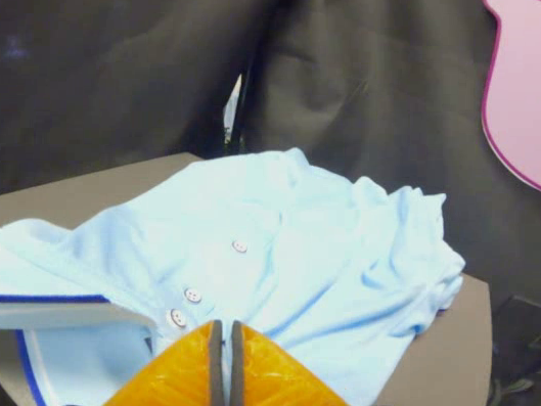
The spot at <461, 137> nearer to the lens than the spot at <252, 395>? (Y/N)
N
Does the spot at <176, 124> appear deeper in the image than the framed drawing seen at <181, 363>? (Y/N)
not found
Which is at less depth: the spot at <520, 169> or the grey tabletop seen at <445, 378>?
the grey tabletop seen at <445, 378>
